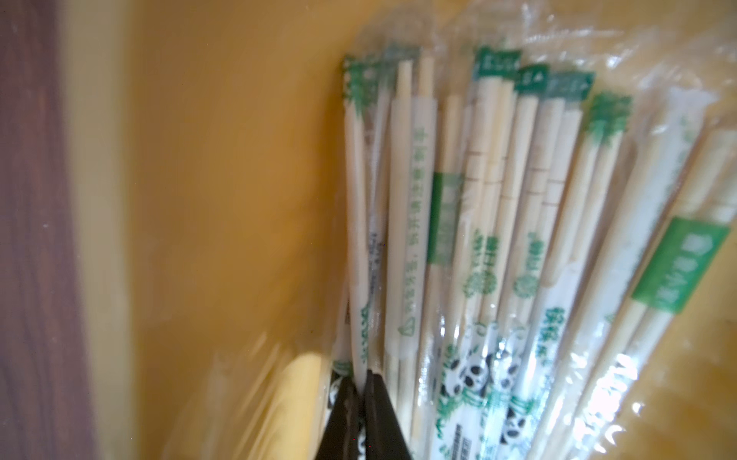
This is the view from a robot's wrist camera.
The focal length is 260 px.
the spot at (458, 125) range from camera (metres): 0.076
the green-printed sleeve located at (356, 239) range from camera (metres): 0.086
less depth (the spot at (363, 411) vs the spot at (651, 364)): spot at (363, 411)
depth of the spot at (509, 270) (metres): 0.087
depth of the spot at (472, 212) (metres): 0.082
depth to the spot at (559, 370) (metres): 0.098
